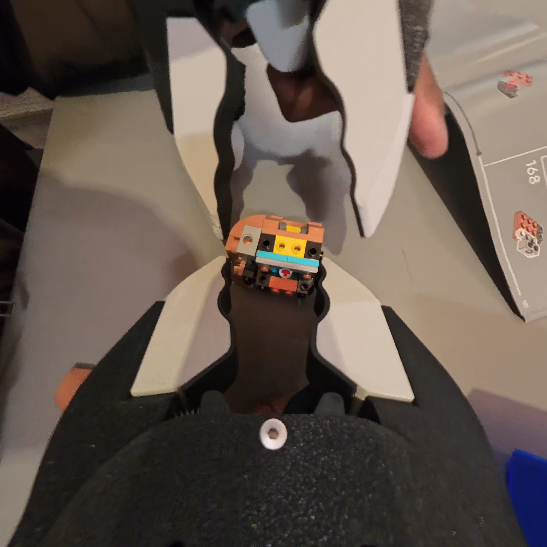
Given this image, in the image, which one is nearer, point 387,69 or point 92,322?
point 387,69

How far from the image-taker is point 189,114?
103 millimetres

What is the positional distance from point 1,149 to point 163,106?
0.669 feet

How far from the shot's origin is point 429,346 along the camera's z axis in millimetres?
141

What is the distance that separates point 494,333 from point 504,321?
0.010 meters

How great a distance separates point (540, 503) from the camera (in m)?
0.087

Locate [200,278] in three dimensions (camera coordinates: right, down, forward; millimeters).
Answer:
(-34, 2, 106)

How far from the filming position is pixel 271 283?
5.10 inches

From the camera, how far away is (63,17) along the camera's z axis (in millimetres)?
183

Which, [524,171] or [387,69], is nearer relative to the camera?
[387,69]

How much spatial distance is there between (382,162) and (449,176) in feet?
0.413

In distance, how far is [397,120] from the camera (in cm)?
8.4

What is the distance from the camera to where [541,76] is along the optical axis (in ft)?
0.472

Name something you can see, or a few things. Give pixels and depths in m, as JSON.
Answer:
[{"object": "open grey instruction booklet", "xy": [503, 207], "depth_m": 0.140}, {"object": "assembly", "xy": [275, 251], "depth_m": 0.119}]

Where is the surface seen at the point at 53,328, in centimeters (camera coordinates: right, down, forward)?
(-15.6, 3.9, 16.3)

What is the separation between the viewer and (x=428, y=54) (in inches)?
7.57

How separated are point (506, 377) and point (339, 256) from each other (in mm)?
117

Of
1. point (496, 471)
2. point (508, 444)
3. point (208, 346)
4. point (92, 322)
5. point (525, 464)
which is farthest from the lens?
point (92, 322)
